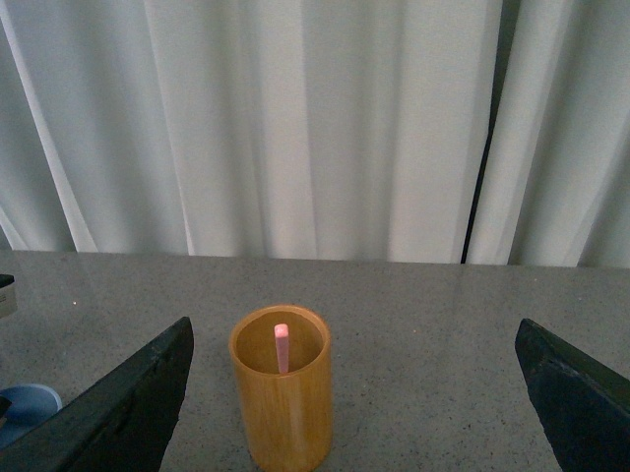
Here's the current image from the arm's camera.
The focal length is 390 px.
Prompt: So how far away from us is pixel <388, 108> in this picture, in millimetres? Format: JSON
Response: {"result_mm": 536}

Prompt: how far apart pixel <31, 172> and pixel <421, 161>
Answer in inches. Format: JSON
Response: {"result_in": 24.0}

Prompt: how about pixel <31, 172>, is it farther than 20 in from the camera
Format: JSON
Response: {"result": true}

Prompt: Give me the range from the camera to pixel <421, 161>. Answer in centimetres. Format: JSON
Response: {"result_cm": 54.6}

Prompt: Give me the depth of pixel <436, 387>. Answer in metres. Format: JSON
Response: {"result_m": 0.415}

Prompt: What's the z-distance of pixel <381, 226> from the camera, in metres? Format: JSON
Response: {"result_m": 0.633}

